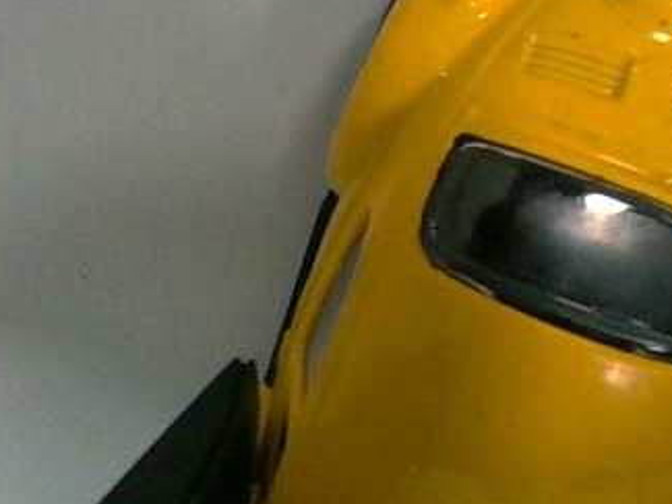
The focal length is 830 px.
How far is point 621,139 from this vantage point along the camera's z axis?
0.07 metres

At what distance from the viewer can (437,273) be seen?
2.63 inches

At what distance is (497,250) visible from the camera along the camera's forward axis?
0.07m

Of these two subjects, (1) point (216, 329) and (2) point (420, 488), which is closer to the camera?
(2) point (420, 488)

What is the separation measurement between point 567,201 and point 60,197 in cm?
7.9

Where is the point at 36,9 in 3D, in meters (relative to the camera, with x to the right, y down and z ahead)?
(-0.038, -0.031, 0.103)

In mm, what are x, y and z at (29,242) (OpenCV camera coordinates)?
(-45, -2, 125)

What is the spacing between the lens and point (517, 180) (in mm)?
65

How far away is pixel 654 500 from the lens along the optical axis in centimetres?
7.2

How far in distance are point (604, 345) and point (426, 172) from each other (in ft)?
0.07

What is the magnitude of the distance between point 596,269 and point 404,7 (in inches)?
1.09

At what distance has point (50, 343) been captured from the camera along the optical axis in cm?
13.6

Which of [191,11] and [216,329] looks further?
[216,329]

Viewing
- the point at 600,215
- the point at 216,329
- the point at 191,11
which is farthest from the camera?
the point at 216,329

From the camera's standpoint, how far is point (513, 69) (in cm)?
6.6

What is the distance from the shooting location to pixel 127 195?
0.12m

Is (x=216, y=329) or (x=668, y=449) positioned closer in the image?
(x=668, y=449)

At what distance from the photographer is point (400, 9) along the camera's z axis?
71mm

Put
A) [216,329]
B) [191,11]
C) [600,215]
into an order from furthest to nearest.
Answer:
[216,329] > [191,11] > [600,215]

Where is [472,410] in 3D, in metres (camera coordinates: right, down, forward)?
(0.011, 0.013, 0.069)

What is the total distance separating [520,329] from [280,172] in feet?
0.17
